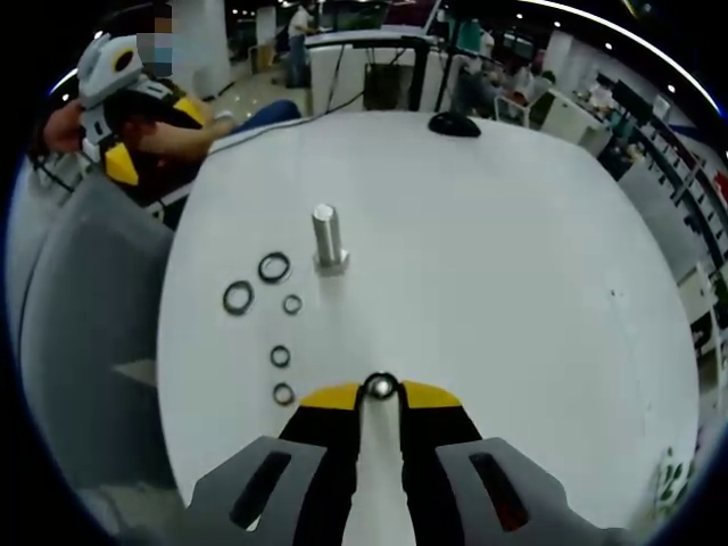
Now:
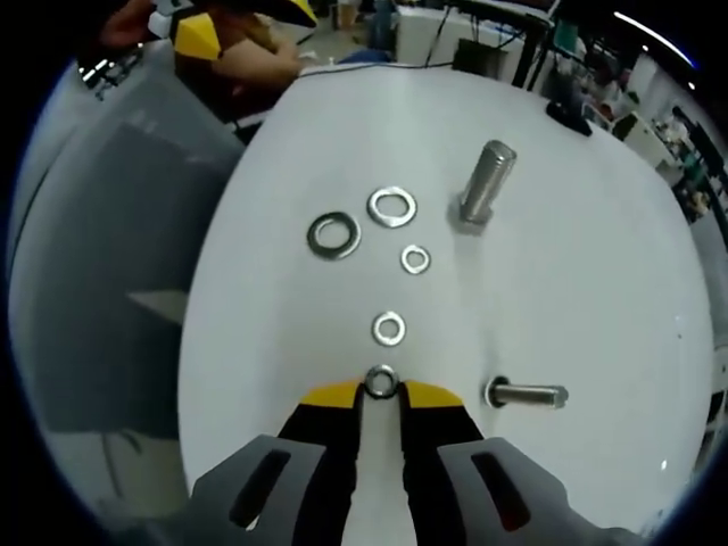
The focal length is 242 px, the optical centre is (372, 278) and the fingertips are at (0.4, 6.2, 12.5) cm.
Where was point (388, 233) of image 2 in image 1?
[273, 288]
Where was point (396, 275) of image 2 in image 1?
[281, 319]
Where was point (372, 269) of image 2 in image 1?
[265, 317]
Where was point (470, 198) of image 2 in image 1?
[321, 250]
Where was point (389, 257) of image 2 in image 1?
[275, 306]
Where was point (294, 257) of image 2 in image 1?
[216, 319]
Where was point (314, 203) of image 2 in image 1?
[224, 275]
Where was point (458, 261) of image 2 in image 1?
[325, 298]
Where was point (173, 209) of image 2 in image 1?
[131, 294]
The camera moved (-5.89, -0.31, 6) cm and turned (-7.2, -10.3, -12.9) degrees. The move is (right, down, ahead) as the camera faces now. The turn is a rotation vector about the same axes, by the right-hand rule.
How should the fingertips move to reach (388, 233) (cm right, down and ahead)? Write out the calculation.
Same point in image 1: (273, 288)
Lens distortion: too large to triangulate
Estimated depth ≈ 15.8 cm
Right of the camera = (x - centre x) · depth / focal length = (388 - 372) · 15.8 / 242 = 1.0 cm
Down from the camera = (y - centre y) · depth / focal length = (233 - 278) · 15.8 / 242 = -2.9 cm
From the fingertips = (right, down, depth) - fingertips = (1.0, -2.9, 15.8) - (0.4, 6.2, 12.5) = (0.6, -9.1, 3.3) cm
Is that point where the fingertips would close? no
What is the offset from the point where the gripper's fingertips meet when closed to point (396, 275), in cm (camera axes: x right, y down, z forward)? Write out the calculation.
Same point in image 1: (281, 319)
Lens distortion: too large to triangulate
Estimated depth ≈ 14.7 cm
Right of the camera = (x - centre x) · depth / focal length = (396 - 372) · 14.7 / 242 = 1.5 cm
Down from the camera = (y - centre y) · depth / focal length = (275 - 278) · 14.7 / 242 = -0.2 cm
From the fingertips = (right, down, depth) - fingertips = (1.5, -0.2, 14.7) - (0.4, 6.2, 12.5) = (1.1, -6.4, 2.2) cm
Is that point where the fingertips would close? no
